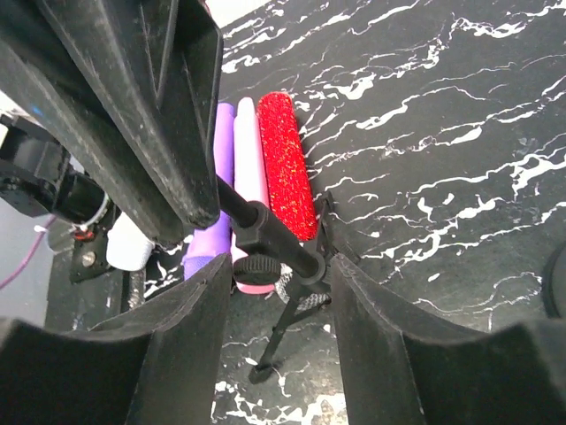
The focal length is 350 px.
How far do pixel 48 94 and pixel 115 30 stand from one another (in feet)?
0.080

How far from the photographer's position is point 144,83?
0.089 m

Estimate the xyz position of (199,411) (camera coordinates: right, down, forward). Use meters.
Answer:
(-0.023, 0.053, 0.093)

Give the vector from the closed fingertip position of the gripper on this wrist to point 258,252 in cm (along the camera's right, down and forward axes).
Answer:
(-1.0, -0.3, 1.0)

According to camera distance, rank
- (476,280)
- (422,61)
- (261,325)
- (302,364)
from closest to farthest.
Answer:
(476,280) → (302,364) → (261,325) → (422,61)

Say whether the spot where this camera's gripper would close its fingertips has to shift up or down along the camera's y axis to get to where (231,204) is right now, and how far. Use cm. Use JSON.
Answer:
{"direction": "up", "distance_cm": 2.4}

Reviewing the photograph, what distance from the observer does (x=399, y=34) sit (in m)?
0.390

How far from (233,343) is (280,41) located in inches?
15.21

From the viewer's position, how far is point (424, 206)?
0.300 m

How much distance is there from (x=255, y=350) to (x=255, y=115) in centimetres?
25.0

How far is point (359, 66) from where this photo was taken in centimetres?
39.4

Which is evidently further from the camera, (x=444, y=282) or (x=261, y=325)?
(x=261, y=325)

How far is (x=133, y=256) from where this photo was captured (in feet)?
1.262

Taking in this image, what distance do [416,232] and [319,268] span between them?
12.7cm

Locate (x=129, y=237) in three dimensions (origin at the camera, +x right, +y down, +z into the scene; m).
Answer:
(-0.170, 0.024, 0.381)

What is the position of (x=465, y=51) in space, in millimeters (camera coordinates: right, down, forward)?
(184, -166, 346)

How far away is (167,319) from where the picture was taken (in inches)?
3.10

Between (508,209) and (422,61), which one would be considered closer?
(508,209)

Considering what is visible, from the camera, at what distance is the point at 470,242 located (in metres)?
0.273

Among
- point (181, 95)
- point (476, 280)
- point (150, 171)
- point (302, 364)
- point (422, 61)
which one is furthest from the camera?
point (422, 61)

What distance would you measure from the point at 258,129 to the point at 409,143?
15.7cm

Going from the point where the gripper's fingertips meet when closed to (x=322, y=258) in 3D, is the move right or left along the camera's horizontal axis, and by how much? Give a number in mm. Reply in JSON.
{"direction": "right", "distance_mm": 25}

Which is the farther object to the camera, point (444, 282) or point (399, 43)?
point (399, 43)

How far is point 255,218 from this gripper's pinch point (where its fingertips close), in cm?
2.2

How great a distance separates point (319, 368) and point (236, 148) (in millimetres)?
234

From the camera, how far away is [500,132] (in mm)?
299

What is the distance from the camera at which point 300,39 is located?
45.3 cm
